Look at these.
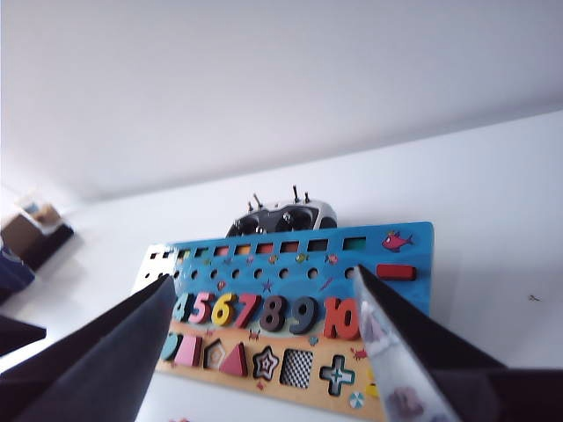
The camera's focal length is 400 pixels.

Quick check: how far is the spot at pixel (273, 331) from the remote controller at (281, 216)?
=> 0.164 m
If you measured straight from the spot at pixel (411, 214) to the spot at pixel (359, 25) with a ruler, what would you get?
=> 0.264 m
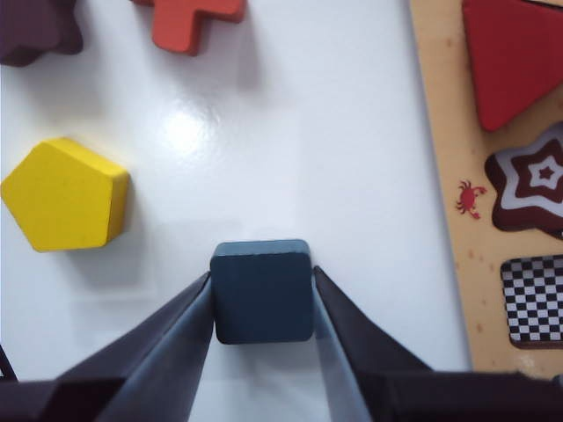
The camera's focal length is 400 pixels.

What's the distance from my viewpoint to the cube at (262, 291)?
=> 0.110 m
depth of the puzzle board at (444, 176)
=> 0.118 m
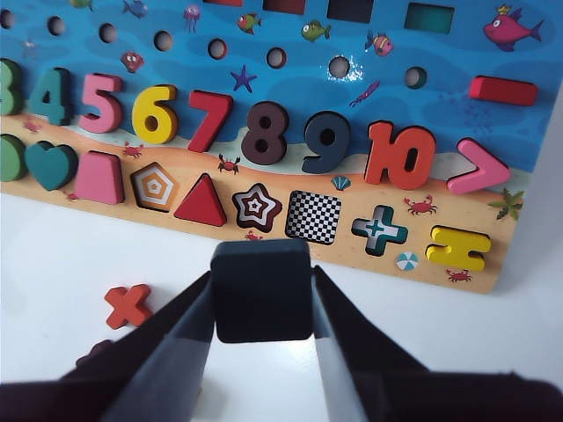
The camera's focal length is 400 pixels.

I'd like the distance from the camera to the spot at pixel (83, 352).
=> 0.289 m
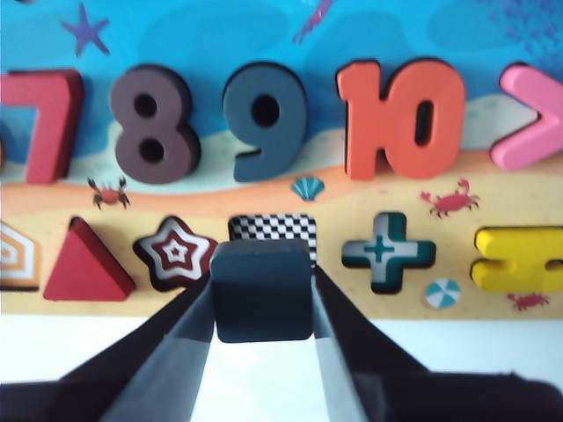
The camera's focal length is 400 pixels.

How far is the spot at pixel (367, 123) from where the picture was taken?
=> 0.130 m
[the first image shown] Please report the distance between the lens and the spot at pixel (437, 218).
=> 0.479 m
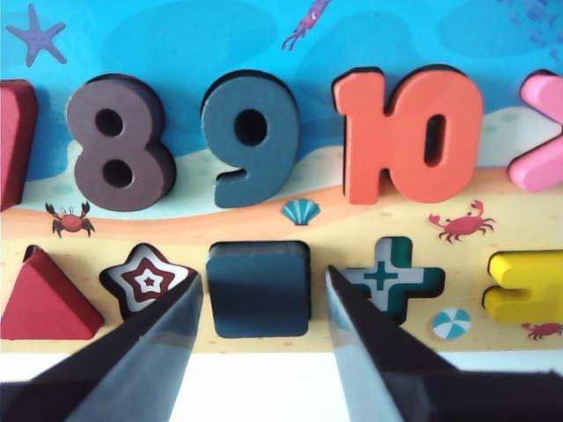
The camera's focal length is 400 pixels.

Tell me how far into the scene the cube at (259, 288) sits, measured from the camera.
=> 0.130 m
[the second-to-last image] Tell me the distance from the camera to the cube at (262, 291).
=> 0.115 m
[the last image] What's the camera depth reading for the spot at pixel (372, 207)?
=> 0.126 m
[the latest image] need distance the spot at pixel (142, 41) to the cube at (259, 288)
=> 0.081 m
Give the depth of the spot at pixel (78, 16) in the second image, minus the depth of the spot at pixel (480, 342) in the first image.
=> -0.235 m
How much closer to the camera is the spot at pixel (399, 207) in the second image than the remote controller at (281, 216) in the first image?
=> 0.407 m
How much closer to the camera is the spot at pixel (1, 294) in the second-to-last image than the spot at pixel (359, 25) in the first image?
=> 0.367 m
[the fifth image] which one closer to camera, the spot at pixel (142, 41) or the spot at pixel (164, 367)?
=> the spot at pixel (164, 367)
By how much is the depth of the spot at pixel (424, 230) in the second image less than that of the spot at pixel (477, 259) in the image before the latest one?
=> 0.028 m
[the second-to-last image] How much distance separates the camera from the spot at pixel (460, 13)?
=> 0.123 m
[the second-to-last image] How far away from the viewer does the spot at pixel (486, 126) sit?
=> 0.135 m
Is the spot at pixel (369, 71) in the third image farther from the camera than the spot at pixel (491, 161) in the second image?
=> yes
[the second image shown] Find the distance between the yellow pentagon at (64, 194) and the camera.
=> 0.112 m
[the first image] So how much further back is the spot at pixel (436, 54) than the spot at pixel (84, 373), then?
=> 0.460 m
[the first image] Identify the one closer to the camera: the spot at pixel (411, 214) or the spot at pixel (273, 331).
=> the spot at pixel (273, 331)
